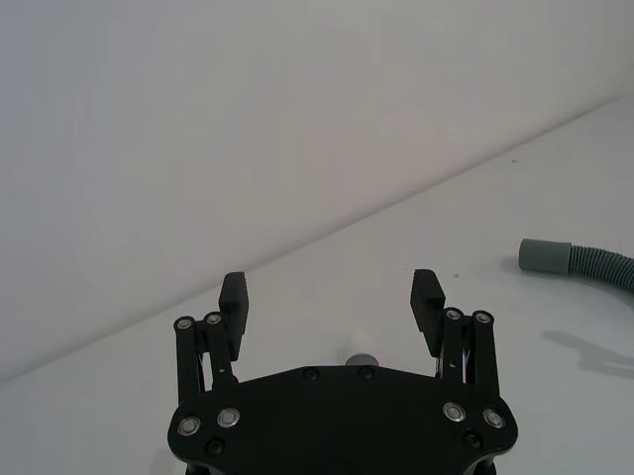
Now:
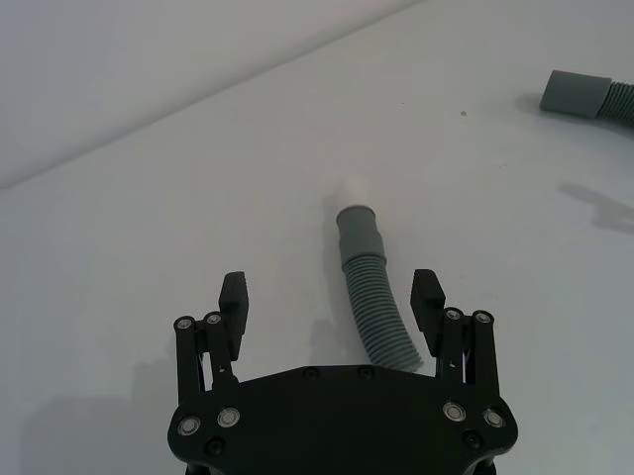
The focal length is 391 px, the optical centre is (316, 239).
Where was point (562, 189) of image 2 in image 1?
[544, 336]
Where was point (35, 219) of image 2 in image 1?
[96, 371]
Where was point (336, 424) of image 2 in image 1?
on the gripper
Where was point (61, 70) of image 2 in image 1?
[140, 254]
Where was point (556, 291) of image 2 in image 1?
[545, 431]
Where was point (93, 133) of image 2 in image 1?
[154, 299]
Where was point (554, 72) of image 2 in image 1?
[524, 240]
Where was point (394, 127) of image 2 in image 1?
[397, 288]
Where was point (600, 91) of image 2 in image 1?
[565, 252]
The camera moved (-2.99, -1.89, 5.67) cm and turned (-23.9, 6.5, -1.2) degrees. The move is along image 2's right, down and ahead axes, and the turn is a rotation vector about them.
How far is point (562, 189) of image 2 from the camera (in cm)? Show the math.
Match in image 1: (544, 336)
Lens distortion: small
With the camera's turn undone = (544, 336) rotated by (23.9, -6.5, 1.2) degrees = (484, 173)
Disparity in x = 484 - 562 = -78 px
Pixels from centre = 484 - 316 = 168 px
Depth = (focal length · move right - pixels from centre · move ahead) / disparity = (391 · (-2.99) - 168 · 5.67) / (-78) = (-1169.09 - 952.56) / (-78) = -2121.65 / (-78) = 27.2 cm
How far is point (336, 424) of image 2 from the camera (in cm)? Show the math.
Match in image 1: it moves with the camera, so can't triangulate
Depth by eye ≈ 9.7 cm
